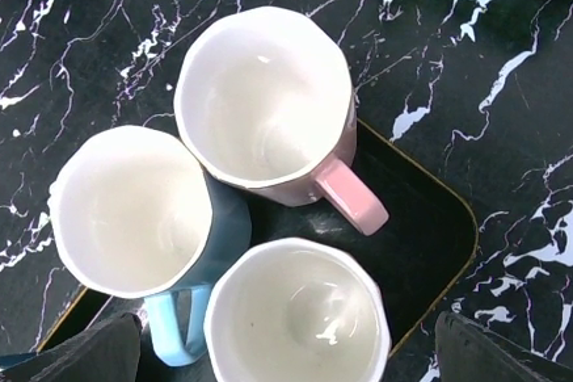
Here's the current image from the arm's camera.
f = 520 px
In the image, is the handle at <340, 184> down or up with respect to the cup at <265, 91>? Down
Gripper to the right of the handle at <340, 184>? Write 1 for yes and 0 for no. 0
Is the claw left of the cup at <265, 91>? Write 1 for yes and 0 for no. 0
